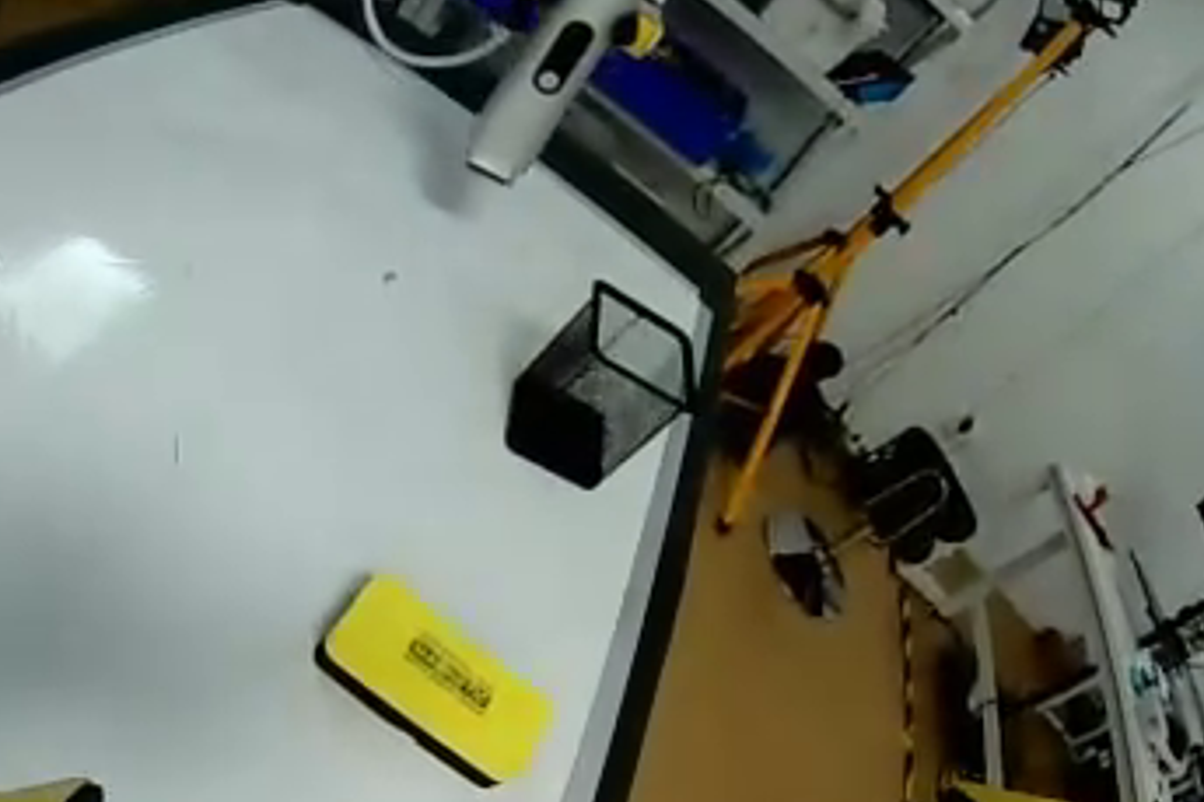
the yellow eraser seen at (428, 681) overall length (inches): 4
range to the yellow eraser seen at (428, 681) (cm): 33
